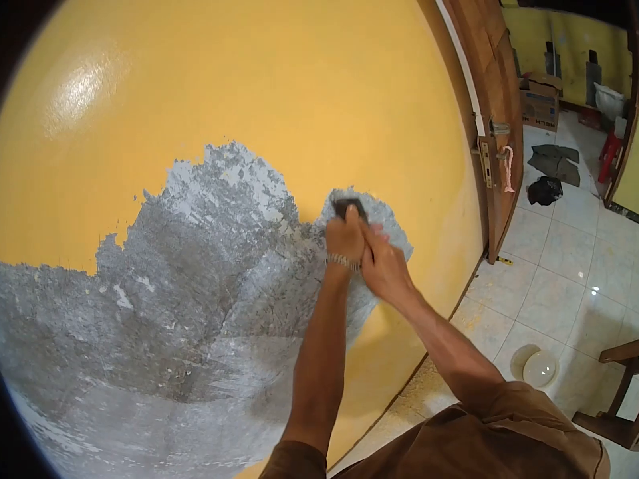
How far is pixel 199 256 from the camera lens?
0.334 metres

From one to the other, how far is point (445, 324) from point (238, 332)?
359 millimetres

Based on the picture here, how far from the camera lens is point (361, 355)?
76.0 centimetres

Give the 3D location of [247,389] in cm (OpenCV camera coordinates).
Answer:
(-17.7, 34.1, 47.4)

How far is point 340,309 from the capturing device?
0.372 m

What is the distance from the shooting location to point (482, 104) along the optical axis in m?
0.540

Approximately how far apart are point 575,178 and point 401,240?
215.3cm

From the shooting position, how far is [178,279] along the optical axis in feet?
1.060

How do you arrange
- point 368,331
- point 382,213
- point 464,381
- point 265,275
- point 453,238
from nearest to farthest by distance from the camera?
1. point 464,381
2. point 265,275
3. point 382,213
4. point 368,331
5. point 453,238

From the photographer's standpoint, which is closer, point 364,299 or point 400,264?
point 400,264

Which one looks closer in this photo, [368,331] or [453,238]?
[368,331]

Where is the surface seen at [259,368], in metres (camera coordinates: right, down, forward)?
(-0.141, 0.280, 0.477)

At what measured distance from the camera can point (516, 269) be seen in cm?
125.3

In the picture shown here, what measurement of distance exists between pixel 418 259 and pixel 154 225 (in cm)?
79.3

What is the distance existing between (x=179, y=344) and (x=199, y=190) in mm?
260

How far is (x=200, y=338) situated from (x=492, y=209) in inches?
46.98

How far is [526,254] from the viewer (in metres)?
1.248

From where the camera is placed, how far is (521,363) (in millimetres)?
914

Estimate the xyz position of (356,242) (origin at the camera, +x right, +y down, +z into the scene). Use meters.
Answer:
(0.059, 0.005, 0.393)

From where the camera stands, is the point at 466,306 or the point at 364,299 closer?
the point at 364,299

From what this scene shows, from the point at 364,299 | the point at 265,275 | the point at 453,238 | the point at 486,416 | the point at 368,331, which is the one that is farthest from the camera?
the point at 453,238

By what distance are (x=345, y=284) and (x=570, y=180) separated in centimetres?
233.3

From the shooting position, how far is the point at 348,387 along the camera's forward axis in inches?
30.79
